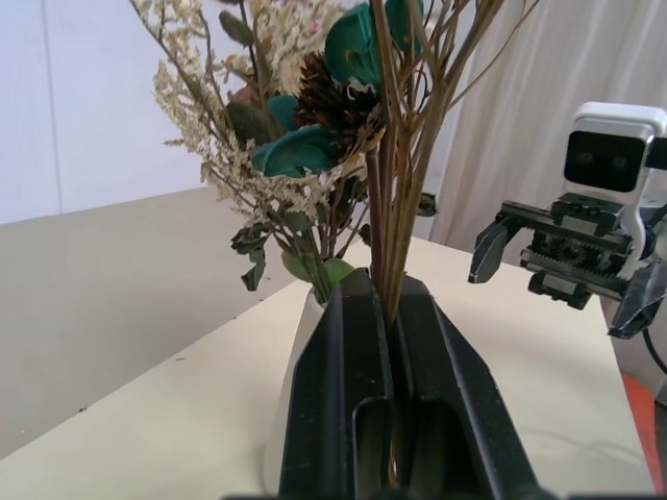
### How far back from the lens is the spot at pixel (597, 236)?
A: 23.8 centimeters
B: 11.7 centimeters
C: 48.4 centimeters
A

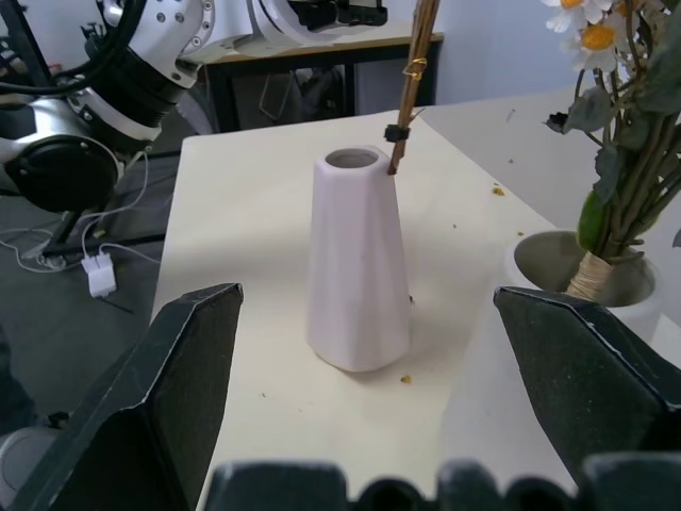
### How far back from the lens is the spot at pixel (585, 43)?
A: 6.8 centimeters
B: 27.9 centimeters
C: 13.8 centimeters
C

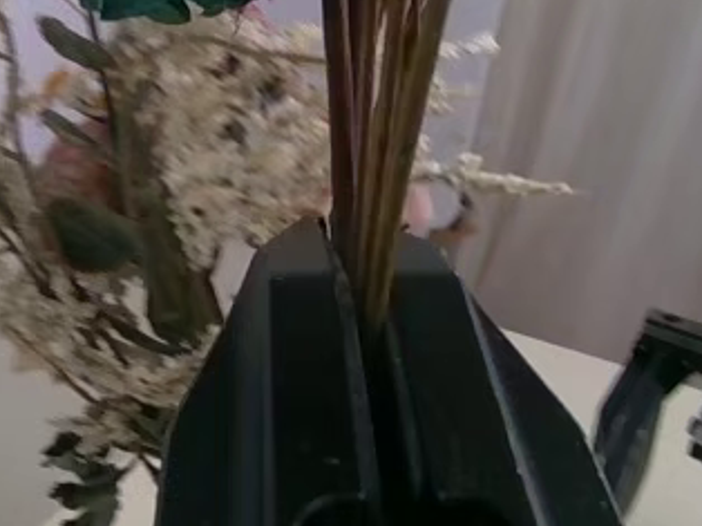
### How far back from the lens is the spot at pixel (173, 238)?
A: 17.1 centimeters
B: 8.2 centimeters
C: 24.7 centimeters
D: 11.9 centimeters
A

